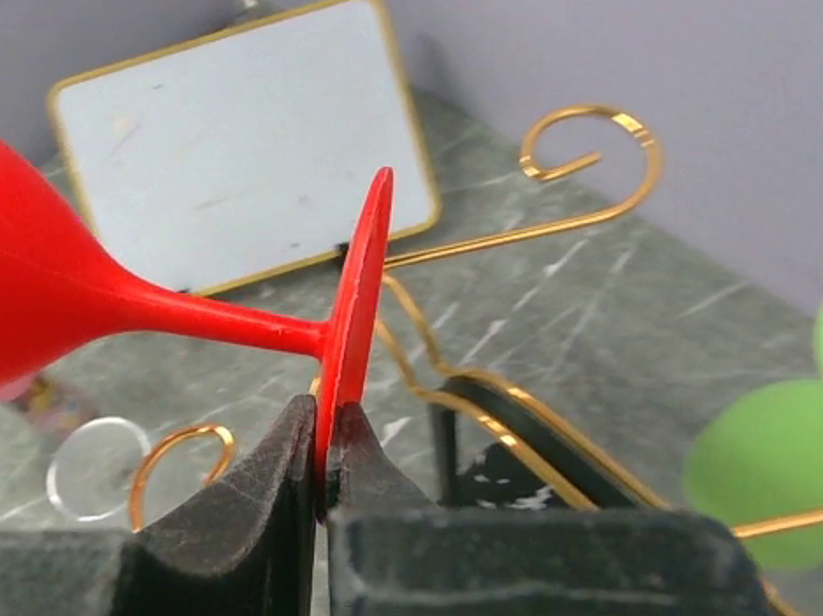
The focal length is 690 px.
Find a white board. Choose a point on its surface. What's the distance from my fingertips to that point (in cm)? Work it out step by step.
Where the fingertips would meet: at (341, 408), depth ≈ 14.9 cm
White board: at (227, 151), depth ≈ 59.6 cm
Ahead = object depth - fingertip depth = 59.6 - 14.9 = 44.7 cm
Right of the fingertips ≈ -10.8 cm
Down from the fingertips ≈ -17.1 cm
Total distance = √(ahead² + right² + down²) = √(44.7² + (-10.8)² + (-17.1)²) = 49.1 cm
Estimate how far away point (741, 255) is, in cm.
54.5
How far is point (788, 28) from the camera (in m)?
0.40
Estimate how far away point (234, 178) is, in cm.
59.8
